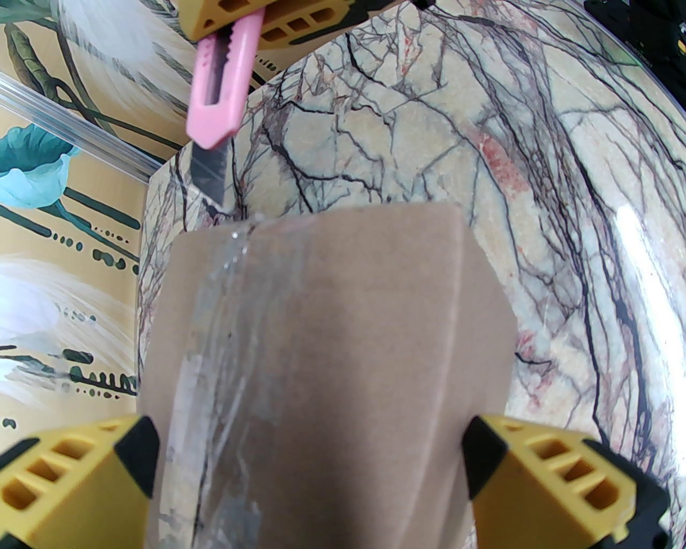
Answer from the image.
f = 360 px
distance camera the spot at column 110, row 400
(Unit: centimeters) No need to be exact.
~41 cm
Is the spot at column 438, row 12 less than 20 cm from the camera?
no
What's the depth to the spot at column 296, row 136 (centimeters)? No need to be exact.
~39 cm
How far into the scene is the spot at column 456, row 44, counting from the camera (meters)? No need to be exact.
~0.30 m
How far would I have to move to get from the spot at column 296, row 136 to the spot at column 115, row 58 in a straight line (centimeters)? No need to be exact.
~34 cm
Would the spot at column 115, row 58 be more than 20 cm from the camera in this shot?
yes
